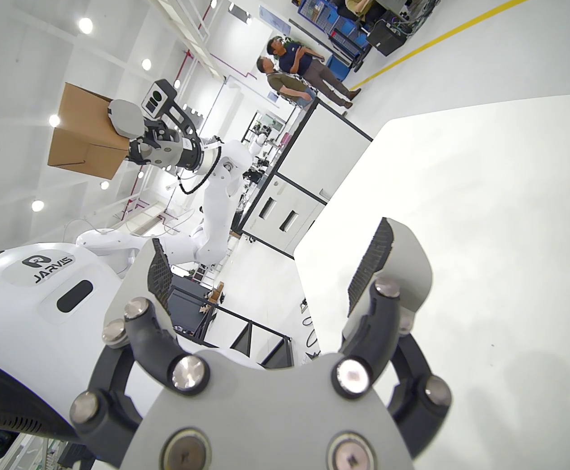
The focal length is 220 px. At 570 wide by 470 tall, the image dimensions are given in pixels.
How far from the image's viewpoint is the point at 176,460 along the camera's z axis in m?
0.04

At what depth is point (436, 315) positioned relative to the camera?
1.022ft

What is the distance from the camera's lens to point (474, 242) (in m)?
0.31

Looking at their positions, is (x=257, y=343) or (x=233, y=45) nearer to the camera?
(x=257, y=343)

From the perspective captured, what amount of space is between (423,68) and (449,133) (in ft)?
7.15

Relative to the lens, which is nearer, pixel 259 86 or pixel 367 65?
pixel 367 65

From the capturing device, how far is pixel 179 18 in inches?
134.56

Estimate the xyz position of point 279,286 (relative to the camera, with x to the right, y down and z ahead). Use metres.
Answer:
(-0.080, 0.584, 2.514)

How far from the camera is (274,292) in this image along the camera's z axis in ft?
8.43

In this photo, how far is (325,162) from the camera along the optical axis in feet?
3.36

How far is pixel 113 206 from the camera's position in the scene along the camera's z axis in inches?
189.65

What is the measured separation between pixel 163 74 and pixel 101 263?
19.254 feet

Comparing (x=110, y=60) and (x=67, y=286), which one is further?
(x=110, y=60)

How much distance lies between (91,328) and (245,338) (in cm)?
134.7

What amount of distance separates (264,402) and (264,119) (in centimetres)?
608.2

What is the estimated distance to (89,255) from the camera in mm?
377

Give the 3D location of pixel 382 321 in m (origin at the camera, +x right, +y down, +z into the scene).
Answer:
(0.031, 0.028, 0.071)

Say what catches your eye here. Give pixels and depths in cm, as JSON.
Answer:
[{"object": "table", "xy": [447, 186], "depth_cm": 40.0}, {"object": "carton", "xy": [83, 132], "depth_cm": 24.9}]
